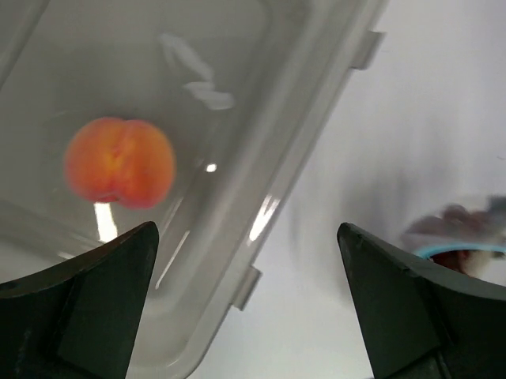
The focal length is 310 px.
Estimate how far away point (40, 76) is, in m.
0.265
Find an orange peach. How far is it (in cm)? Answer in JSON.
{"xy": [120, 159], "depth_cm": 21.9}
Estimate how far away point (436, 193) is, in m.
0.394
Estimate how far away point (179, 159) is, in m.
0.304
